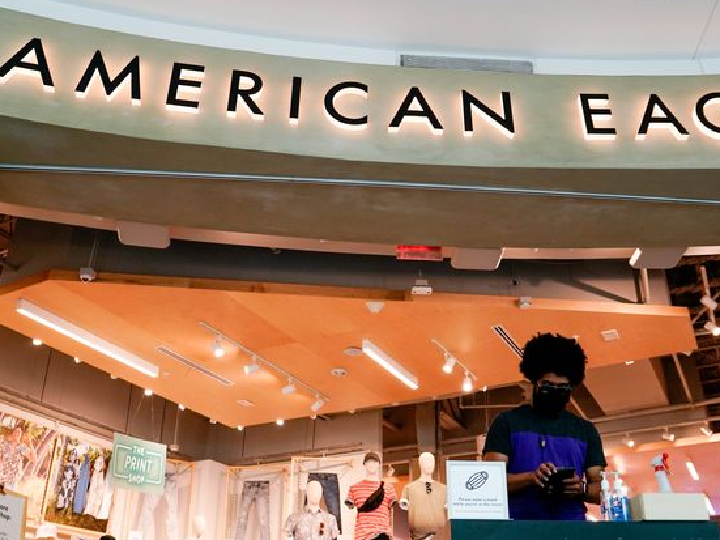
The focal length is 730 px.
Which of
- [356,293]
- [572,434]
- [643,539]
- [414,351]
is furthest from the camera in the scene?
[414,351]

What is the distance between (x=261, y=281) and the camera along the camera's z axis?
6617 mm

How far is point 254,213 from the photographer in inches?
154

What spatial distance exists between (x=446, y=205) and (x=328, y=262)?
10.4 ft

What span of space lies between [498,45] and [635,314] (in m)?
3.68

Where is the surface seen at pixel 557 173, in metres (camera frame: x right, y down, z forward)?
(0.97, -0.47, 3.54)

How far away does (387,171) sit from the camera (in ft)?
11.7

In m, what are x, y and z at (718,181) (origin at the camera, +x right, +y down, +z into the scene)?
(1.78, -0.44, 3.57)

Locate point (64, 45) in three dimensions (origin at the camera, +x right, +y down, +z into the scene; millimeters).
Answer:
(-1441, -1097, 3627)

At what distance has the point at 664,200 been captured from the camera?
370 centimetres

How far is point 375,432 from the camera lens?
11429mm

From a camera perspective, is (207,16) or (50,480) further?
(50,480)

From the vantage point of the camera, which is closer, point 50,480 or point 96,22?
point 96,22

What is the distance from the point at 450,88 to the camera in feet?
12.6

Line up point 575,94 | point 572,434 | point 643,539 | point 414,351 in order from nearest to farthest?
point 643,539, point 572,434, point 575,94, point 414,351

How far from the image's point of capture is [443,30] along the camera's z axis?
13.3ft

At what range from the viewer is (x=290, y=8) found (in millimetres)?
3935

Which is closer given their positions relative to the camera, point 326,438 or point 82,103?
point 82,103

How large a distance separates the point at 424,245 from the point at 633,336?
13.2ft

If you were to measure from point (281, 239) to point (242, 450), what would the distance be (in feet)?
24.8

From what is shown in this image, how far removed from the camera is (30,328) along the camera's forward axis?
7559 millimetres

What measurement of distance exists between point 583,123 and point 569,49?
68 centimetres

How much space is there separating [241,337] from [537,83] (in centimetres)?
479
